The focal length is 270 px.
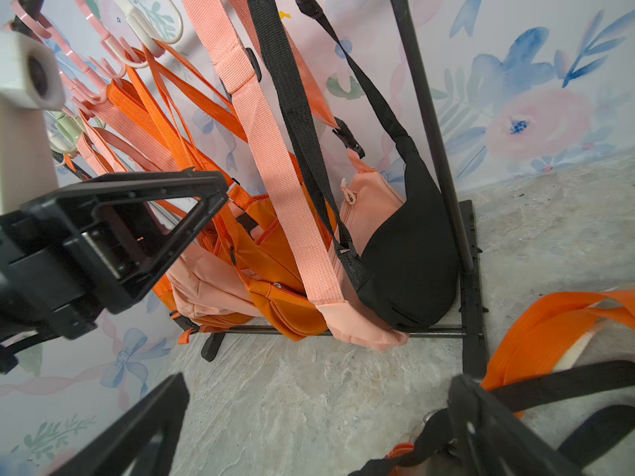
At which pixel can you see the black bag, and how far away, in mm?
[407,248], 396 mm

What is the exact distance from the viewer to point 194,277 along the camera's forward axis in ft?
1.275

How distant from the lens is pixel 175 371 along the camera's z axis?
0.694 meters

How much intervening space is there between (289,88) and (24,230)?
19.4 centimetres

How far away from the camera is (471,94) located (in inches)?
17.77

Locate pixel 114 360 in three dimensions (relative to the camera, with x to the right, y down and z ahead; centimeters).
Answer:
(-54.3, 30.8, 72.3)

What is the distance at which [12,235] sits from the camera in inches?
4.89

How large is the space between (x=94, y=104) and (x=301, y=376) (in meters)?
0.507

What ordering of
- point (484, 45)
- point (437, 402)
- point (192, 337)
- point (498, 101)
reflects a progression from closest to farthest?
1. point (437, 402)
2. point (484, 45)
3. point (498, 101)
4. point (192, 337)

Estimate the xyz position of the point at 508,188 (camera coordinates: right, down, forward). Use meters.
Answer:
(0.364, -0.087, 0.499)

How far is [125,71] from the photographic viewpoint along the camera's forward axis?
33.8 centimetres

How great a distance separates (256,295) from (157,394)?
0.892ft

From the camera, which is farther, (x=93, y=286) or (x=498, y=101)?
(x=498, y=101)

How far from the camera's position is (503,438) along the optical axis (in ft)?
0.217

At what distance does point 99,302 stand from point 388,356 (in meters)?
0.381

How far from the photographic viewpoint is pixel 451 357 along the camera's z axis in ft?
1.207

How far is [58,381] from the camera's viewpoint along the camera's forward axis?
628 millimetres

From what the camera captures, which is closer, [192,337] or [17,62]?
[17,62]
